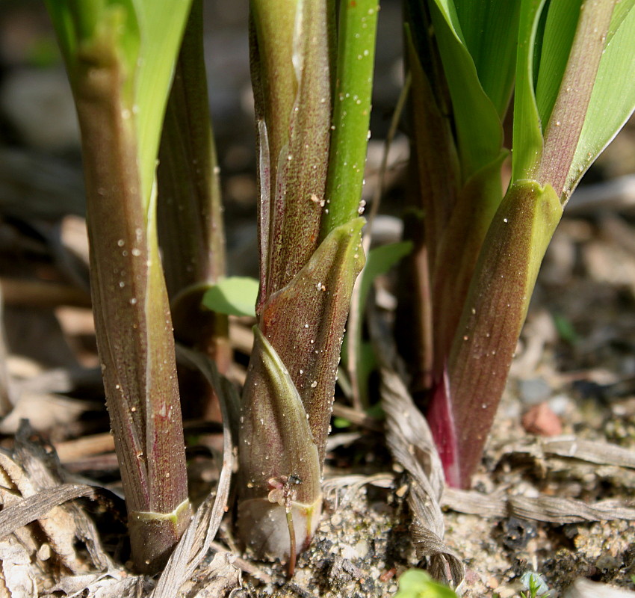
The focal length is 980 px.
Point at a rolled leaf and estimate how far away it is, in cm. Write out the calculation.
Position in the image: (296, 389)
Edges: (260, 553), (338, 227)
Apparent span = sqrt((338 - 260)^2 + (553 - 227)^2) = 335 px
Actual span: about 5.6 cm
Depth = focal length * actual span / apparent span = 980 * 5.6 / 335 = 16.4 cm
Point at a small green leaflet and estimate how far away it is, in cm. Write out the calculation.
Position in the image: (232, 296)
Edges: (202, 300), (257, 293)
Apparent span = sqrt((257 - 202)^2 + (300 - 293)^2) = 55 px
Actual span: about 1.0 cm
Depth = focal length * actual span / apparent span = 980 * 1.0 / 55 = 17.8 cm
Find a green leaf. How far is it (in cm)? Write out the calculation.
Position in the image: (274, 457)
Edges: (256, 327), (281, 555)
Apparent span = sqrt((281 - 256)^2 + (555 - 327)^2) = 229 px
Actual span: about 3.9 cm
Depth = focal length * actual span / apparent span = 980 * 3.9 / 229 = 16.7 cm
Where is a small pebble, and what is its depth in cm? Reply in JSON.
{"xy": [541, 421], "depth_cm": 21.7}
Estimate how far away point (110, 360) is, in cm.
15.3
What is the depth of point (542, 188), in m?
0.156
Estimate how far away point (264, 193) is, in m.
0.157
